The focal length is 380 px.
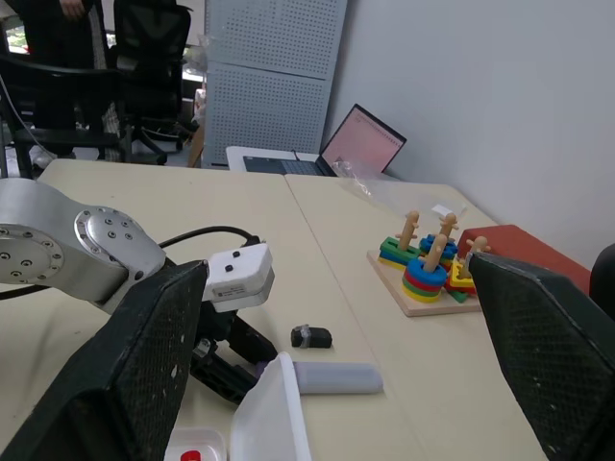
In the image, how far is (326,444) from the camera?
0.294m

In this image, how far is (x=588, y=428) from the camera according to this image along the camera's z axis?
6.2cm

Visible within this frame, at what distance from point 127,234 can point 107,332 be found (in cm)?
22.7

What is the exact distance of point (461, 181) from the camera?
880 mm

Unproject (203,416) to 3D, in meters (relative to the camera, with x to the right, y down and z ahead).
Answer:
(-0.078, 0.144, 0.295)

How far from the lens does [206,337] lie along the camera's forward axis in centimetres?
27.8

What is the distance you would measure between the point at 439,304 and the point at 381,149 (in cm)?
67.4

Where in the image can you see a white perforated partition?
(274, 82)

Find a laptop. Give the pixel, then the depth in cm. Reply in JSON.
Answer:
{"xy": [359, 144], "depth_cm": 116.3}

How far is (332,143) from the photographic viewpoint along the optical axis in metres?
1.300

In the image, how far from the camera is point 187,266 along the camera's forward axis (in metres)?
0.094

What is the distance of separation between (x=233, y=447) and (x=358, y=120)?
3.560 ft

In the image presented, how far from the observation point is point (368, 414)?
1.068 ft

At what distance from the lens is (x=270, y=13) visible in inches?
54.30

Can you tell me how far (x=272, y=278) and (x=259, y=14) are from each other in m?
1.385

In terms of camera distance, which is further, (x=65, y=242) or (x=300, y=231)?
(x=300, y=231)

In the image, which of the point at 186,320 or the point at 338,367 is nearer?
the point at 186,320

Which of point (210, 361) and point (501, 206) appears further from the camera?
point (501, 206)

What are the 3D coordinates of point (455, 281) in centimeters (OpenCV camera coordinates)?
(19.0, 6.3, 47.5)
